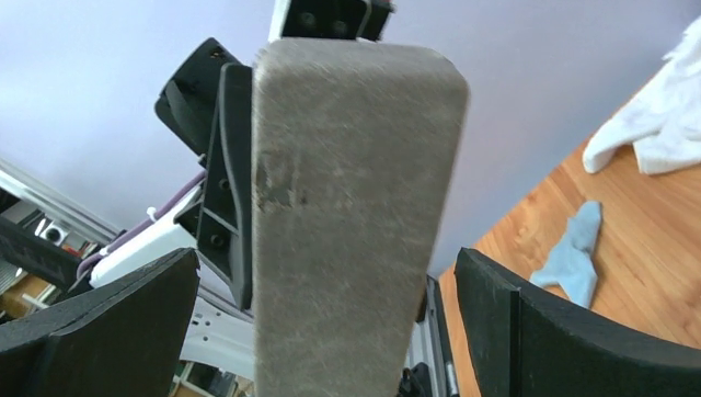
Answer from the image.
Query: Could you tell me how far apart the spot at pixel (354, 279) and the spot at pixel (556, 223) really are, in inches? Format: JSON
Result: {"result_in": 20.7}
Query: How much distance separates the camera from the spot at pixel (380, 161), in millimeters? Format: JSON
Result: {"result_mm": 155}
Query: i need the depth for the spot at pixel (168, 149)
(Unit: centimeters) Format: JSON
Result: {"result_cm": 78.4}
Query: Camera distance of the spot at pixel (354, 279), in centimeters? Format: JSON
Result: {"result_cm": 17.5}
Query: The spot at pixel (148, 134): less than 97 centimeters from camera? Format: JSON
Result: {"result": true}
